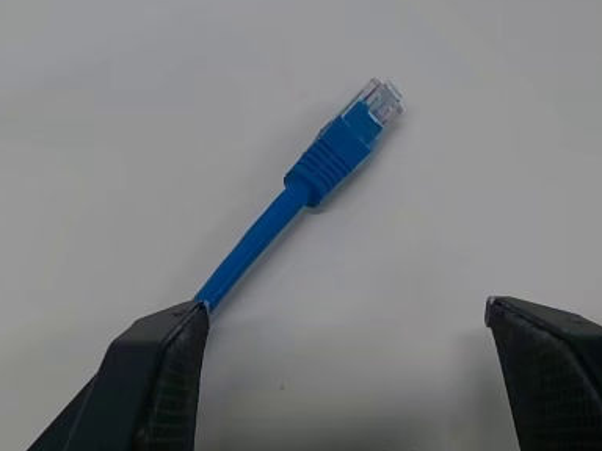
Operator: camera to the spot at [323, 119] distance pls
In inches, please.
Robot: 6.1 inches, roughly.
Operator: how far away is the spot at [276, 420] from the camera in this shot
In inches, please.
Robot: 4.1 inches or so.
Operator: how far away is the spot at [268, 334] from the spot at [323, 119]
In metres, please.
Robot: Best guess: 0.062 metres.
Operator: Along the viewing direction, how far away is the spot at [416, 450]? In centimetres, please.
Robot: That's 10.3 centimetres.
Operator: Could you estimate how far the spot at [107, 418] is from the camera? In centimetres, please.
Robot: I'd estimate 6.4 centimetres.
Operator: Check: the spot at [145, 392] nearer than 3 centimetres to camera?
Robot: No
